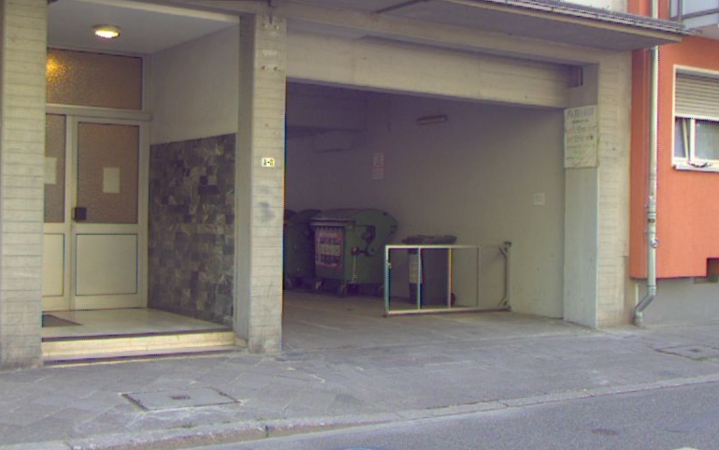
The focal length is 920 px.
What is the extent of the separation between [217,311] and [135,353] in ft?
4.48

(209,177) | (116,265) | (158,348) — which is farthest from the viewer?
(116,265)

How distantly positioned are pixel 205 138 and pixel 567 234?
542 centimetres

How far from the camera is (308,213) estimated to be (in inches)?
645

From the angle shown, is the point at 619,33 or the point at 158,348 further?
the point at 619,33

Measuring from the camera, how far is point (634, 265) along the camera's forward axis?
42.1 ft

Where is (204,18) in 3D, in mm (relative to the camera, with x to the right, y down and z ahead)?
(-1656, -2102, 9597)

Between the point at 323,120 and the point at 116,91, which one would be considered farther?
the point at 323,120

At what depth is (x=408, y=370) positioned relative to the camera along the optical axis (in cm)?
889

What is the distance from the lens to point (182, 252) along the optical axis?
35.8 ft

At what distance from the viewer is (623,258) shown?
12902 mm

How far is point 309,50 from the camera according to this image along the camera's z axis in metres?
10.4

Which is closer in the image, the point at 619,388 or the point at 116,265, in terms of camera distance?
the point at 619,388

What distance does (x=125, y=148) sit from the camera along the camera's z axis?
1135 cm

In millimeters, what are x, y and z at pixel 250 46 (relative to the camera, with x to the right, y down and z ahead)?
(-1130, -1763, 9345)

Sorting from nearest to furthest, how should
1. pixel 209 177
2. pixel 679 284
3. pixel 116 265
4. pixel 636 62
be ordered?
pixel 209 177 → pixel 116 265 → pixel 636 62 → pixel 679 284

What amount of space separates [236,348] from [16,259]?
7.91 feet

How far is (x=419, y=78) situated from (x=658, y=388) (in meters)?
4.58

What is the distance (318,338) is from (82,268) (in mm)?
3073

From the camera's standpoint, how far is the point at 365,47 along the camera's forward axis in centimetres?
1093

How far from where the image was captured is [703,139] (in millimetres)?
14607

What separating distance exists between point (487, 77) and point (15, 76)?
6335mm

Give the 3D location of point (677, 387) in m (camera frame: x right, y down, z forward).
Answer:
(2.87, 1.43, 8.87)
